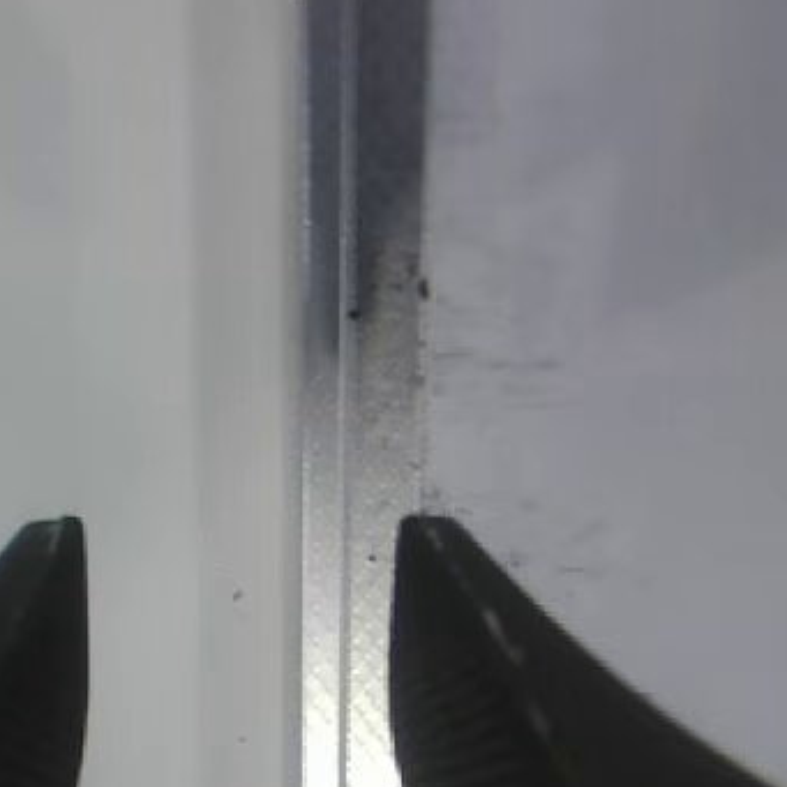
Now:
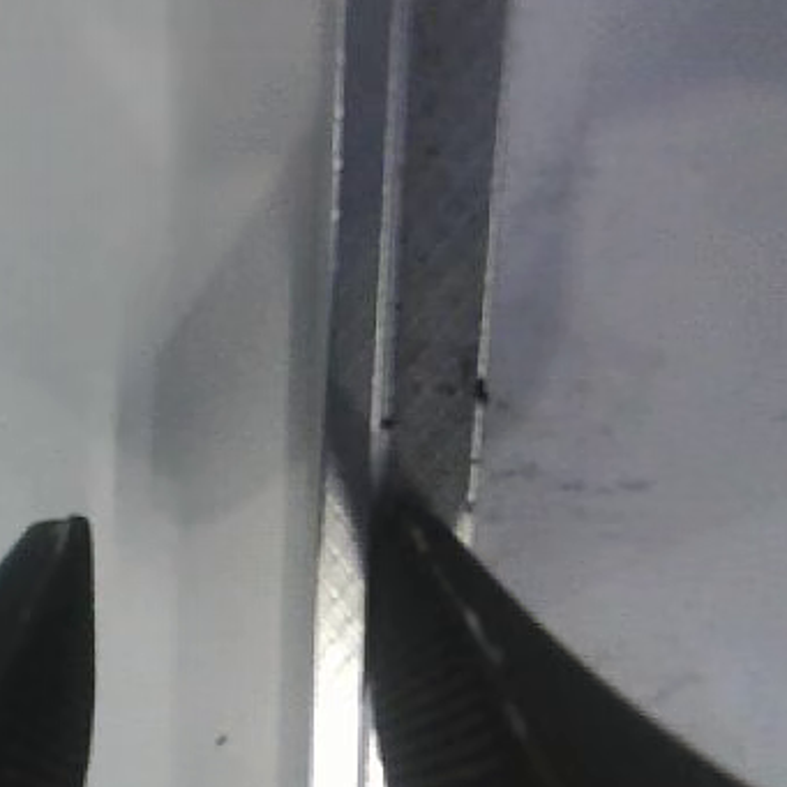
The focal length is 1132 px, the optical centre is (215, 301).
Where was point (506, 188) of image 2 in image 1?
[436, 127]
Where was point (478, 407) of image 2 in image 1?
[422, 301]
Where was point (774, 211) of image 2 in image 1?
[640, 141]
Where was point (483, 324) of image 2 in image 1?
[423, 235]
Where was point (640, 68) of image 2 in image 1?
[532, 33]
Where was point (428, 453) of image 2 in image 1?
[385, 340]
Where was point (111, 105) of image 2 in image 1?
[138, 71]
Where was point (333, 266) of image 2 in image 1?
[307, 192]
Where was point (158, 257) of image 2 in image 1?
[174, 188]
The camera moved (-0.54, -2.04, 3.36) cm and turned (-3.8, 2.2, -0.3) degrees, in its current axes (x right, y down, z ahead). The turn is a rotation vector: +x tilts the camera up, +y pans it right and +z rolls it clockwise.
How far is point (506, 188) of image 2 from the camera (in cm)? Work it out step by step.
Same point in image 1: (436, 127)
Lens distortion: small
With the camera's turn undone = (436, 127) rotated by (3.8, -2.2, 0.3) degrees = (395, 52)
Disparity in y = 52 - 188 = -136 px
Pixels from centre = 52 - 301 = -249 px
Depth = (focal length · move down - pixels from centre · move ahead) / disparity = (1132 · (-2.04) - (-249) · 3.36) / (-136) = (-2309.28 - (-836.64)) / (-136) = -1472.64 / (-136) = 10.8 cm
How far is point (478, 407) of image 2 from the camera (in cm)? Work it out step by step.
Same point in image 1: (422, 301)
Lens distortion: small
With the camera's turn undone = (422, 301) rotated by (3.8, -2.2, 0.3) degrees = (378, 227)
Disparity in y = 227 - 407 = -180 px
Pixels from centre = 227 - 301 = -74 px
Depth = (focal length · move down - pixels from centre · move ahead) / disparity = (1132 · (-2.04) - (-74) · 3.36) / (-180) = (-2309.28 - (-248.64)) / (-180) = -2060.64 / (-180) = 11.4 cm
